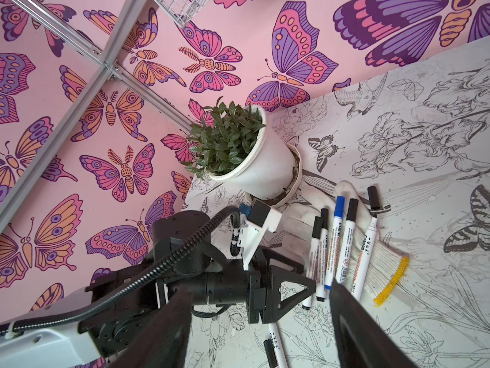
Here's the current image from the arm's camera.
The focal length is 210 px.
[INFO] the glove seen at (381, 258) left/right from fingers: Right by 16.7 cm.
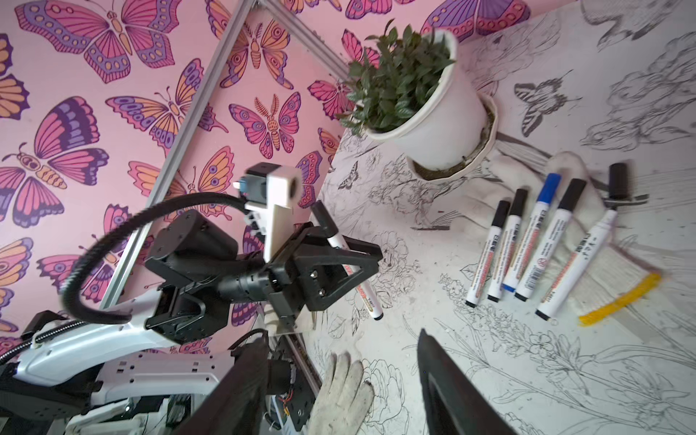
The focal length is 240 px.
[INFO] the black cap seen at (618, 180) left/right from fingers: Right by 28.2 cm.
